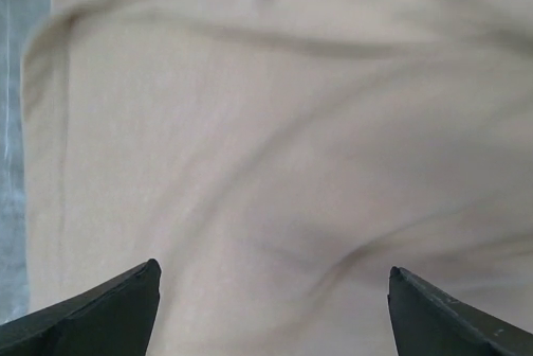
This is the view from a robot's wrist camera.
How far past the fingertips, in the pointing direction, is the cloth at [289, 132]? about 8.6 cm
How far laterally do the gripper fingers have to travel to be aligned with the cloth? 0.5 cm to the right
